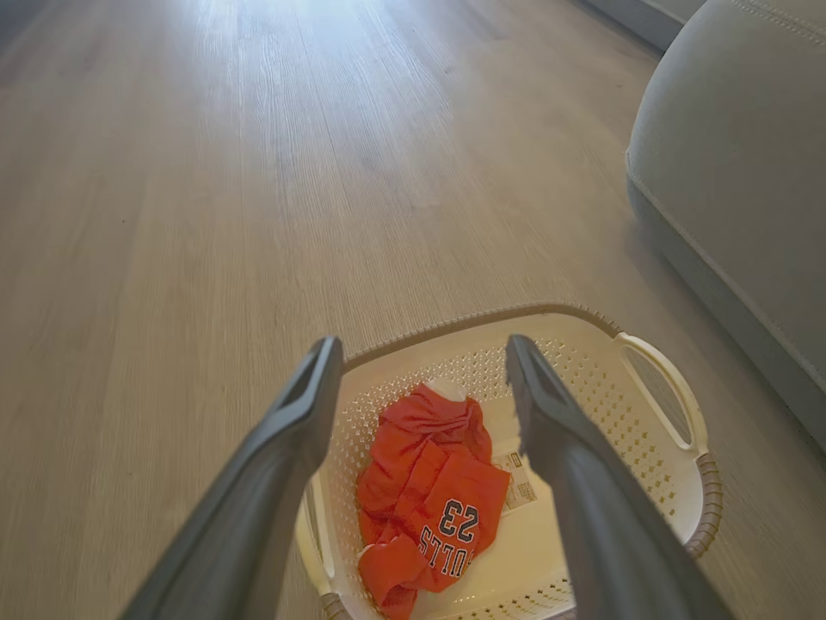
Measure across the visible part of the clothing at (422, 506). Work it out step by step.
Actual size ≈ 13.8 cm
Edges: (358, 488), (496, 527)
Apparent size = √((496 - 358)² + (527 - 488)²) = 143 px
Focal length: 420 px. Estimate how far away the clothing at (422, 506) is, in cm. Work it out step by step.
Distance = focal length · actual size / apparent size = 420 · 13.8 / 143 = 40.5 cm
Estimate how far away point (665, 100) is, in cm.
46.8
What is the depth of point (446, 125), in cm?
88.0
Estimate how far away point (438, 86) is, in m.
0.981
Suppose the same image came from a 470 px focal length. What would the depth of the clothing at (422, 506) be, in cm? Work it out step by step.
Distance = focal length · actual size / apparent size = 470 · 13.8 / 143 = 45.4 cm
